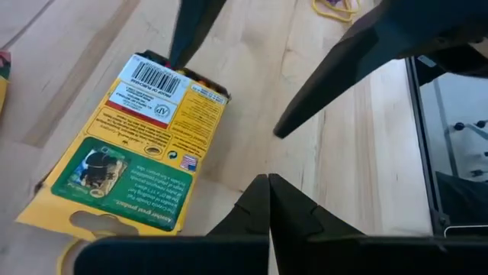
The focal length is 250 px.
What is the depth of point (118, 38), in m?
0.176
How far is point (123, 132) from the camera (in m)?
0.141
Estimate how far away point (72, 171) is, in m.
0.125
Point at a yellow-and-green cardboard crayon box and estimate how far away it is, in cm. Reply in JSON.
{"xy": [120, 178], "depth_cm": 13.1}
